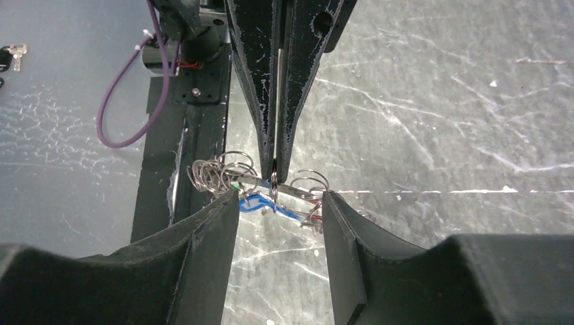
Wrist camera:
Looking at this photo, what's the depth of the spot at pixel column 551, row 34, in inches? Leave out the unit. 20.1
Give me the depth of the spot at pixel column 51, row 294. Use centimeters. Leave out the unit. 3.8
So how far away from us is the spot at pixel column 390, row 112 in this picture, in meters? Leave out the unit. 0.464
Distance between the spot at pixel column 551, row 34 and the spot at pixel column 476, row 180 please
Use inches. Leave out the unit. 12.6
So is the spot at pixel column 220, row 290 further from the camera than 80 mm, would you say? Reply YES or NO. YES
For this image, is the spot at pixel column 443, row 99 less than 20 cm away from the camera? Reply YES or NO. NO
